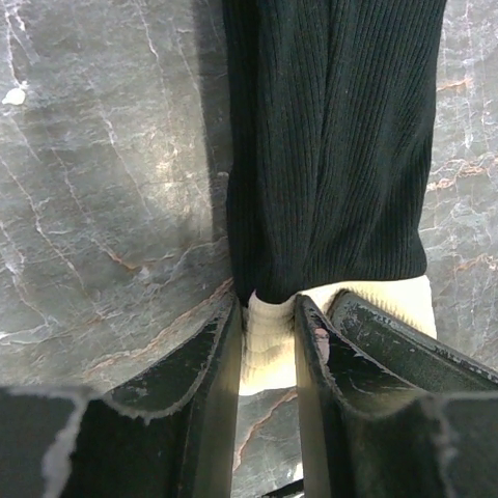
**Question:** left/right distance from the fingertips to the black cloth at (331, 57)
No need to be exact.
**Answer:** right: 2 cm

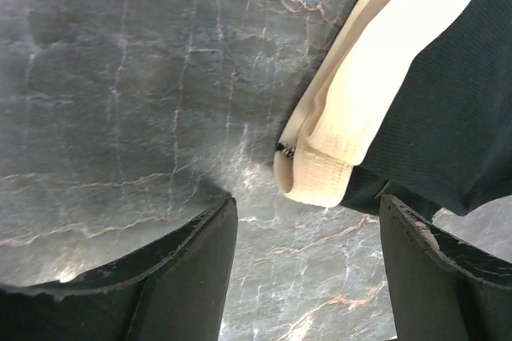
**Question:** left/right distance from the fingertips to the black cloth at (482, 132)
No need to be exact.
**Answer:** right: 10 cm

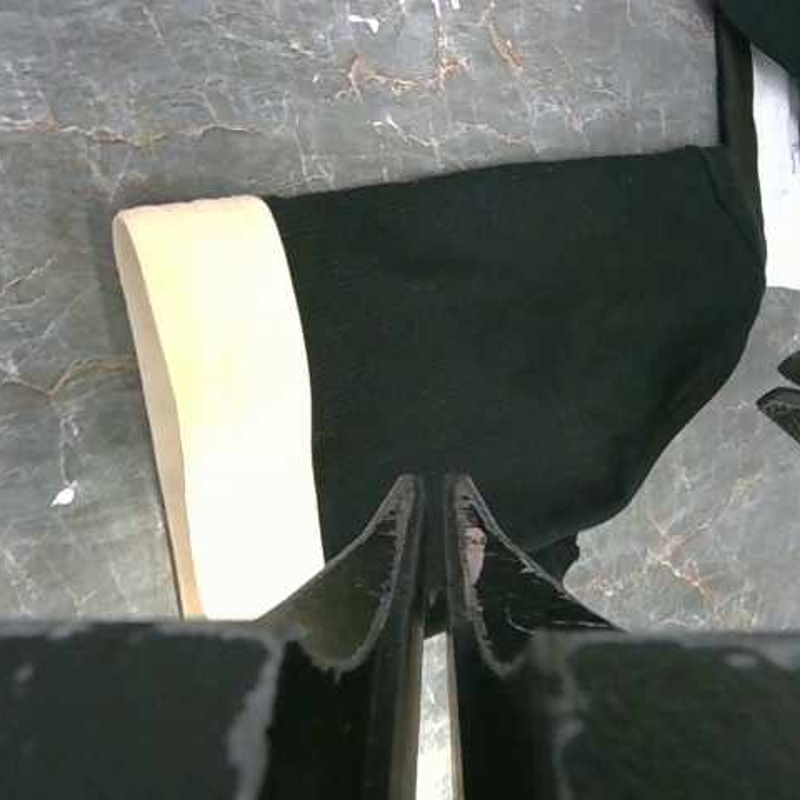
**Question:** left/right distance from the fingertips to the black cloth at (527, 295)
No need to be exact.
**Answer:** right: 3 cm

